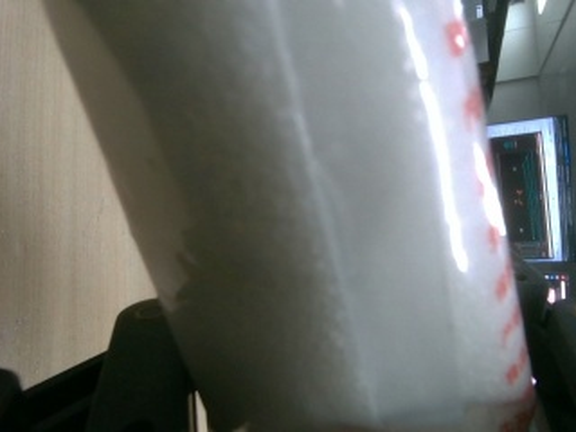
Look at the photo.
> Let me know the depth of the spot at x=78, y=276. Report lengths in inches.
6.5 in.
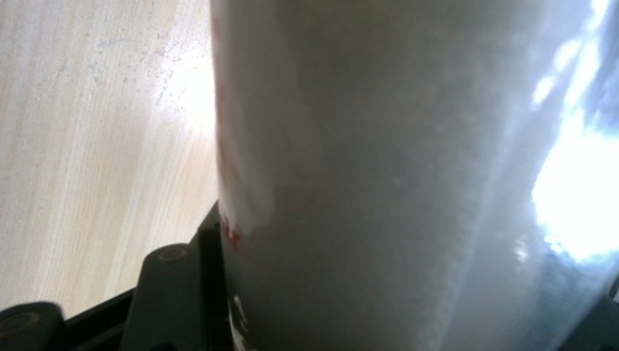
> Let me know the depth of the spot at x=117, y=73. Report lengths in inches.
7.1 in.
